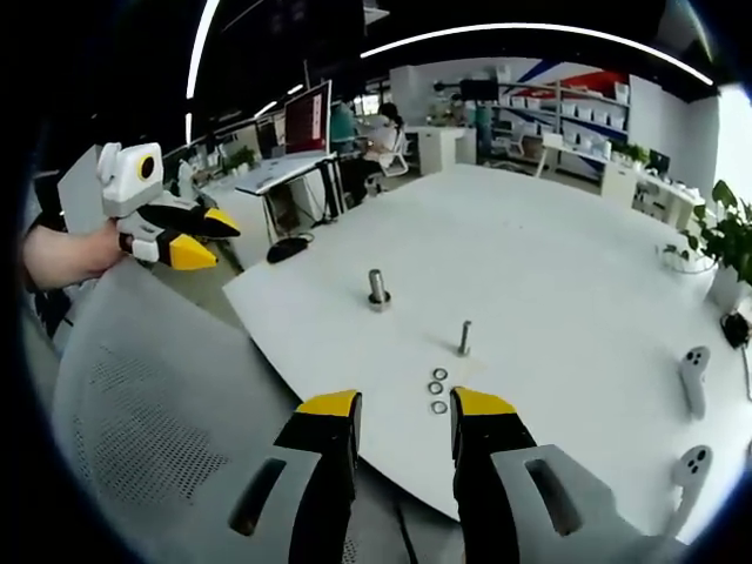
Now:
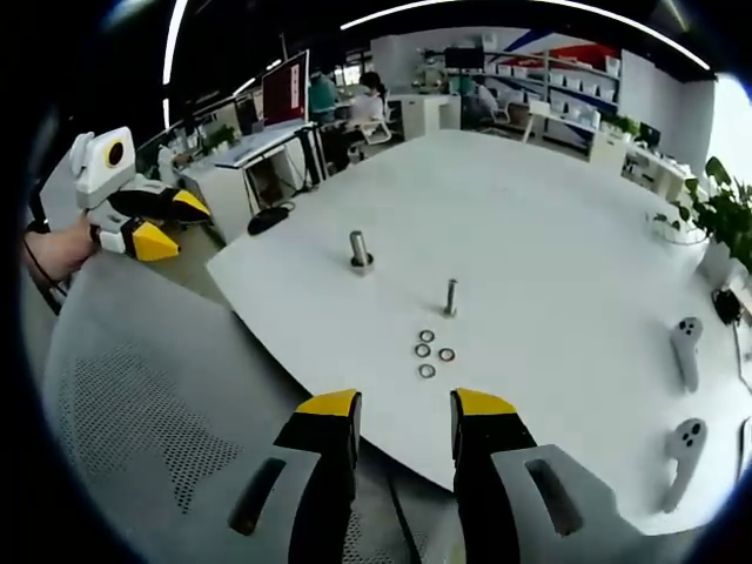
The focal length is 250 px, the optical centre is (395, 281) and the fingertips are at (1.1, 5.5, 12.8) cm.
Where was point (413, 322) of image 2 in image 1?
[427, 360]
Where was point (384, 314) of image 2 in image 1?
[400, 351]
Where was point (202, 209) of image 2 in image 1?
[234, 227]
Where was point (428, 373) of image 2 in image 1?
[440, 409]
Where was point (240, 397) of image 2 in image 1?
[253, 421]
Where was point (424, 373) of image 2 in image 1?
[436, 409]
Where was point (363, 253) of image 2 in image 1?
[381, 291]
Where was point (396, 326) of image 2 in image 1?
[411, 363]
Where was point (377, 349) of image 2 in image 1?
[392, 385]
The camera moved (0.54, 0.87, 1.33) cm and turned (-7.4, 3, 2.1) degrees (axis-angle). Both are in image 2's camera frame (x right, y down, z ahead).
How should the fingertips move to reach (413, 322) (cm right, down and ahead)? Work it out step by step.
Match in image 1: (427, 360)
Lens distortion: small
With the camera's turn undone = (427, 360) rotated by (7.4, -3, -2.1) degrees = (415, 324)
Disparity in x = 415 − 413 = 2 px, too small to triangulate
Estimated depth ≈ 30.1 cm
Right of the camera = (x − centre x) × depth ÷ focal length = (413 − 395) × 30.1 ÷ 250 = 2.2 cm
Down from the camera = (y − centre y) × depth ÷ focal length = (322 − 281) × 30.1 ÷ 250 = 4.9 cm
From the fingertips = (right, down, depth) − fingertips = (2.2, 4.9, 30.1) − (1.1, 5.5, 12.8) = (1.1, -0.6, 17.3) cm
Would the fingertips close on that exact spot? no
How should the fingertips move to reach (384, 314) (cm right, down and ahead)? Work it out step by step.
Match in image 1: (400, 351)
Lens distortion: small
With the camera's turn undone = (400, 351) rotated by (7.4, -3, -2.1) degrees = (389, 317)
Disparity in x = 389 − 384 = 5 px, too small to triangulate
Estimated depth ≈ 31.4 cm
Right of the camera = (x − centre x) × depth ÷ focal length = (384 − 395) × 31.4 ÷ 250 = -1.4 cm
Down from the camera = (y − centre y) × depth ÷ focal length = (314 − 281) × 31.4 ÷ 250 = 4.1 cm
From the fingertips = (right, down, depth) − fingertips = (-1.4, 4.1, 31.4) − (1.1, 5.5, 12.8) = (-2.5, -1.4, 18.6) cm
Would the fingertips close on that exact spot? no
